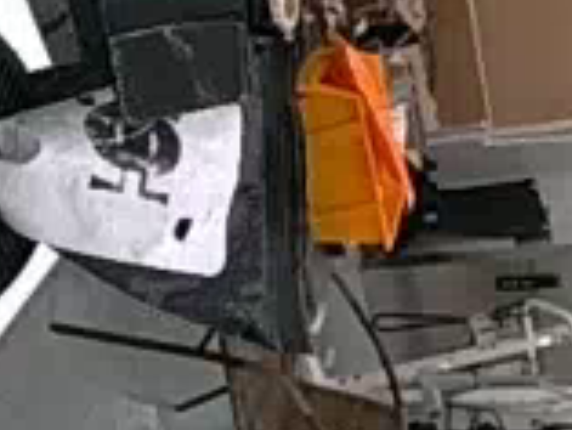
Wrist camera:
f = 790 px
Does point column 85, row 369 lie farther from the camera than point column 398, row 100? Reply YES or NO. YES.
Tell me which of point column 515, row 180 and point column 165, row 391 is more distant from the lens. Point column 515, row 180.
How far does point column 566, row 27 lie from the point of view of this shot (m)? Approximately 3.5m.
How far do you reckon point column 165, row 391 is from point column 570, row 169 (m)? Approximately 3.4m.
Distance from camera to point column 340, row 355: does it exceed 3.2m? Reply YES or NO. YES.
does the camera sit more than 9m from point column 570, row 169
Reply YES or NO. NO.
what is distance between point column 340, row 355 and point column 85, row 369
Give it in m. Approximately 2.1m.
